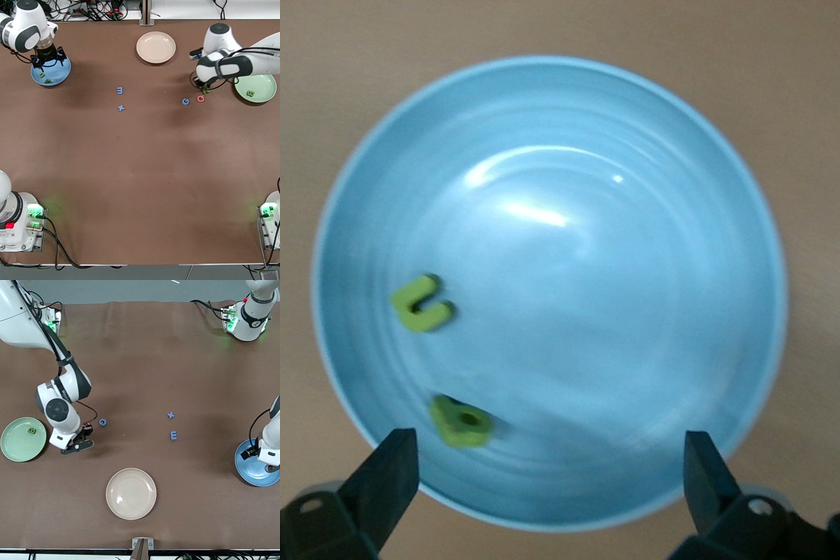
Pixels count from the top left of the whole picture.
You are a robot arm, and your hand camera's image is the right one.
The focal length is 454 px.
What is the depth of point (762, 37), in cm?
19.3
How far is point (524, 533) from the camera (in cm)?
22.7
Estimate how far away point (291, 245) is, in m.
0.225
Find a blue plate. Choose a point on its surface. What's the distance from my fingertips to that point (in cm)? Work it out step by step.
Where the fingertips would meet: pixel (550, 455), depth: about 16.4 cm
Blue plate: pixel (585, 292), depth: about 20.5 cm
Forward = object depth - fingertip depth = 20.5 - 16.4 = 4.1 cm
Right of the fingertips: about 1.4 cm
Down from the fingertips: about -5.9 cm
Distance = sqrt(forward^2 + right^2 + down^2) = sqrt(4.1^2 + 1.4^2 + (-5.9)^2) = 7.3 cm
